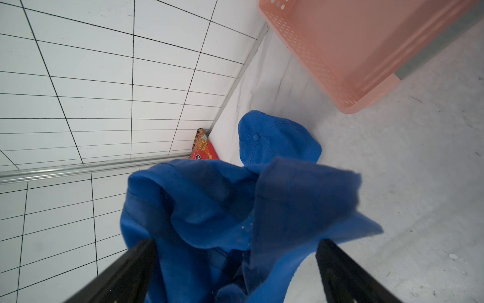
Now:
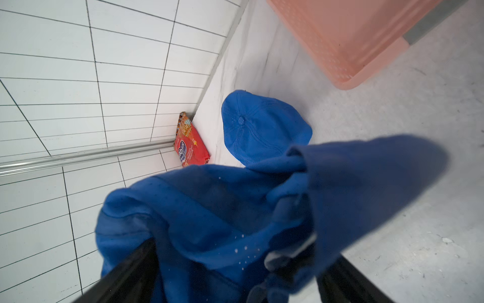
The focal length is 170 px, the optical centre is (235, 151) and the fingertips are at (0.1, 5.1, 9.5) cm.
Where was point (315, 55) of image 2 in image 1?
[322, 85]
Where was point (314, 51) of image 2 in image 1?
[321, 81]
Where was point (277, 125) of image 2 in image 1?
[289, 143]
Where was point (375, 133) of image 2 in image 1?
[380, 153]
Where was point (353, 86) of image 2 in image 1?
[355, 111]
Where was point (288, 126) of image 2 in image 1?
[299, 144]
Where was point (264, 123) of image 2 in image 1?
[277, 140]
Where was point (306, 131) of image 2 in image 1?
[315, 149]
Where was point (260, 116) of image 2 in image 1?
[274, 134]
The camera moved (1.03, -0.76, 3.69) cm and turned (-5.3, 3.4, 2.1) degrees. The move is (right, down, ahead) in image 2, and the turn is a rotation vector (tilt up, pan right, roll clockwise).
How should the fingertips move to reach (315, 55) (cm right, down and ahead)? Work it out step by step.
Same point in image 1: (322, 85)
Lens distortion: small, but non-square pixels can throw off triangulation
Depth by eye: about 21.6 cm
Right of the camera: about 10.3 cm
Down from the camera: about -11.4 cm
From the fingertips = (right, down, depth) - fingertips = (10.3, -11.4, 21.6) - (0.1, 5.1, 9.5) = (10.2, -16.5, 12.1) cm
Is that point where the fingertips would close? no
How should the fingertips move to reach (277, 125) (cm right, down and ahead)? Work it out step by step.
Same point in image 1: (289, 143)
Lens distortion: small
With the camera's turn undone = (289, 143) rotated by (5.3, -3.4, -2.1) degrees = (278, 126)
Disparity in x = 278 - 277 = 1 px, too small to triangulate
Depth by eye: about 30.0 cm
Right of the camera: about 7.6 cm
Down from the camera: about -4.3 cm
From the fingertips = (right, down, depth) - fingertips = (7.6, -4.3, 30.0) - (0.1, 5.1, 9.5) = (7.5, -9.4, 20.5) cm
Is that point where the fingertips would close? no
